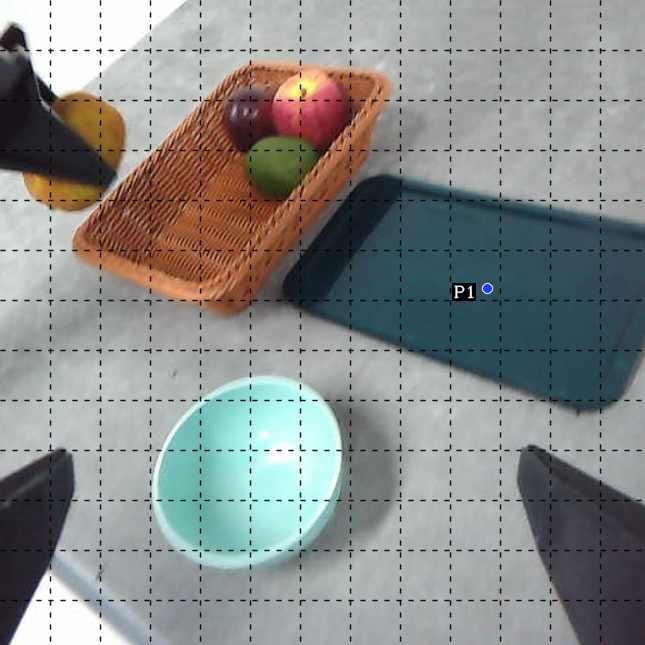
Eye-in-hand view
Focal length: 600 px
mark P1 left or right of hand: right
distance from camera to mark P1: 17.8 inches
